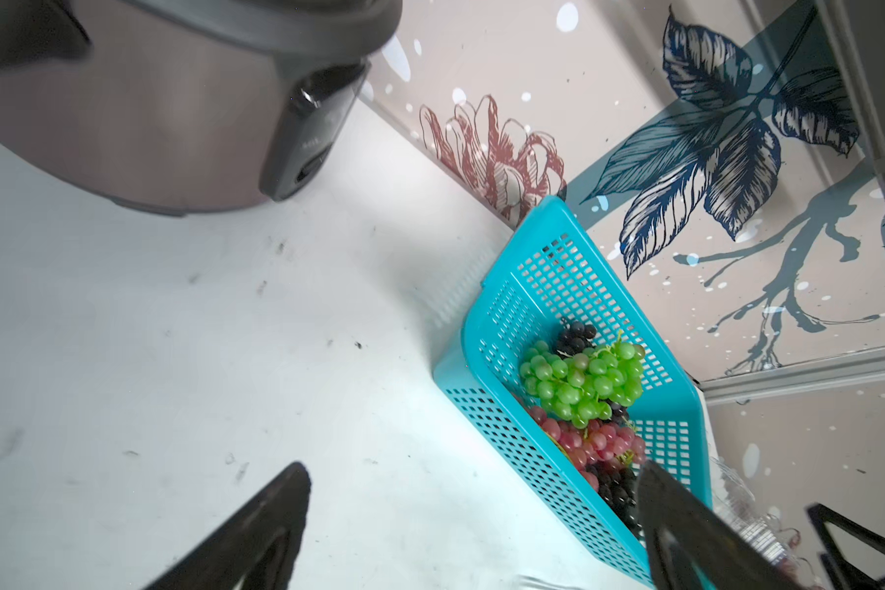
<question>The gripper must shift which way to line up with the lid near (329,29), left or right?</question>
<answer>left</answer>
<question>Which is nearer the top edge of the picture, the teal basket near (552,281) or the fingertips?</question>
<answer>the teal basket near (552,281)</answer>
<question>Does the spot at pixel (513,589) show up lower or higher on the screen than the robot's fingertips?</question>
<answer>lower</answer>
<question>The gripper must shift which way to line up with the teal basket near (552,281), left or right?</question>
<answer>right</answer>
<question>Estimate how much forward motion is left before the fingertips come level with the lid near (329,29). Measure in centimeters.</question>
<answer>11.5</answer>
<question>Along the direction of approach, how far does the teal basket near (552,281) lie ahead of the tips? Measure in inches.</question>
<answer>13.1</answer>
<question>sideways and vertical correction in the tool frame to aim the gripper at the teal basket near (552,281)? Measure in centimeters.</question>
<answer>right by 10.9; down by 10.2</answer>
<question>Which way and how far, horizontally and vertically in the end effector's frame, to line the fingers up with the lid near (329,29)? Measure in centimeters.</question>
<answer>left by 6.1; up by 11.7</answer>
